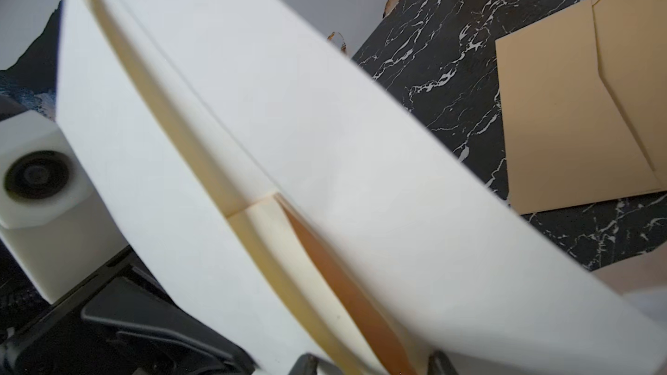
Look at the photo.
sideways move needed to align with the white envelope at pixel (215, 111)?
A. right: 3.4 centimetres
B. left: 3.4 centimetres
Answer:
B.
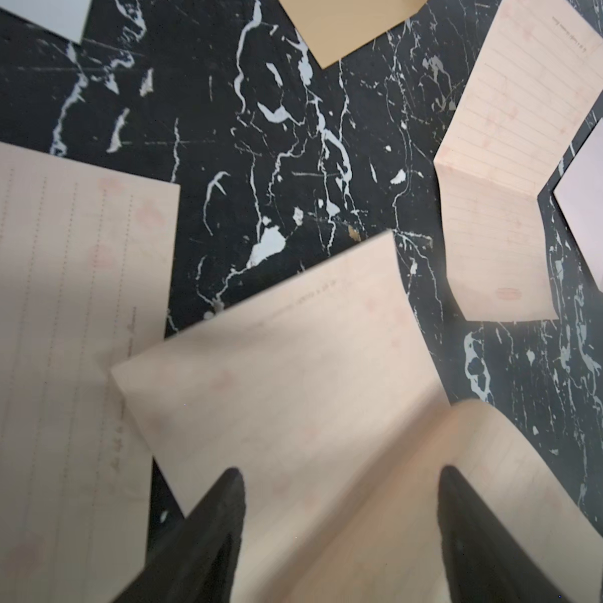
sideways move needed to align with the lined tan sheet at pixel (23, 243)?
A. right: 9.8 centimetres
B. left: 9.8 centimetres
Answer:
B.
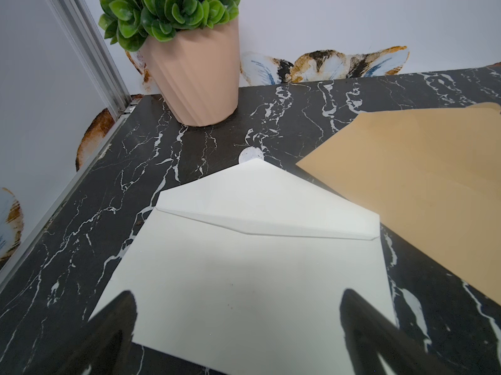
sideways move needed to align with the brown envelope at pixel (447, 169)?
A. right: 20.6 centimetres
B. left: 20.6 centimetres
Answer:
A.
